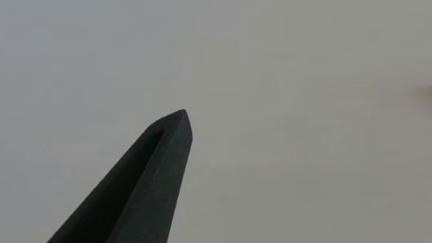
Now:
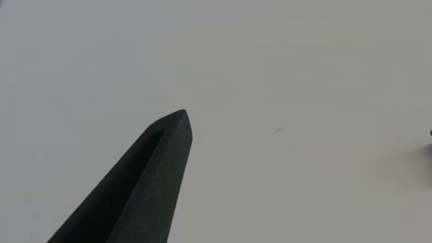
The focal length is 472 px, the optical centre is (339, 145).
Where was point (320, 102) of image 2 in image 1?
[332, 43]
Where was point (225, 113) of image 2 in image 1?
[231, 39]
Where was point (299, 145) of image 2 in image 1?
[305, 71]
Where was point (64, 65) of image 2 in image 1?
out of view
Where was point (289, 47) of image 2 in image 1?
[307, 3]
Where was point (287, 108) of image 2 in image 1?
[297, 43]
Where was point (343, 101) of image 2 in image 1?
[356, 45]
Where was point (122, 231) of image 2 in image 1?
on the gripper
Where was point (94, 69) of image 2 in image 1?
out of view
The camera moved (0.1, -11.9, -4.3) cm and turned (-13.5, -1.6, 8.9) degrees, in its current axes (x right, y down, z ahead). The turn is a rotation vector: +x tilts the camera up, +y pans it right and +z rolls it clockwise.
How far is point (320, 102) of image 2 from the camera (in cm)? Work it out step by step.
Match in image 1: (332, 43)
Lens distortion: small
With the camera's turn undone = (332, 43) rotated by (13.5, 1.6, -8.9) degrees = (319, -80)
Parallax in y = -80 − 102 = -182 px
Pixels from centre = -80 − 145 = -225 px
Depth = (focal length × move down − pixels from centre × move ahead) / parallax = (472 × (-11.9) − (-225) × (-4.3)) / (-182) = (-5616.8 − 967.5) / (-182) = -6584.3 / (-182) = 36.2 cm
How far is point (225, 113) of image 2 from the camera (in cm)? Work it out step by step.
Match in image 1: (231, 39)
Lens distortion: small
With the camera's turn undone = (231, 39) rotated by (13.5, 1.6, -8.9) degrees = (211, -66)
Parallax in y = -66 − 113 = -179 px
Pixels from centre = -66 − 145 = -211 px
Depth = (focal length × move down − pixels from centre × move ahead) / parallax = (472 × (-11.9) − (-211) × (-4.3)) / (-179) = (-5616.8 − 907.3) / (-179) = -6524.1 / (-179) = 36.4 cm
